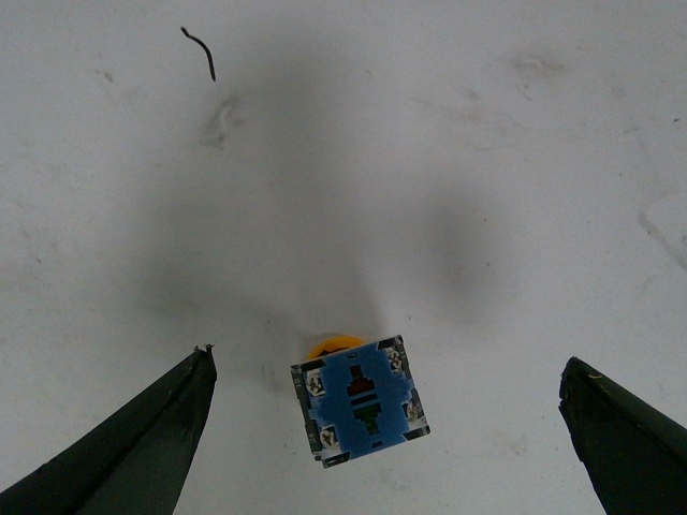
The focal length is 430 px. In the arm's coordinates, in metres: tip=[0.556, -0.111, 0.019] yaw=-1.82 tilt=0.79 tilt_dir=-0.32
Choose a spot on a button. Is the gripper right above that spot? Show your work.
Button: at (361, 399)
Spot straight below the gripper: (367, 357)
Error right in the picture ≈ -0.002 m
Error up in the picture ≈ -0.011 m
Picture right, in the arm's axes = (cos(yaw), sin(yaw)) = (cos(-1.82), sin(-1.82)) = (-0.247, -0.969)
Picture up, in the arm's axes = (-sin(yaw), cos(yaw)) = (0.969, -0.247)
Move = error right × picture right + error up × picture up = -0.002 × (-0.247, -0.969) + (-0.011) × (0.969, -0.247) = (-0.010, 0.005) m
New position = tip + move = (0.556, -0.111) + (-0.010, 0.005) = (0.546, -0.106) m
Length of the move = √((-0.010)² + 0.005²) = 0.011 m
Lined up (within 0.02 m)? 0.011 < 0.02, so yes
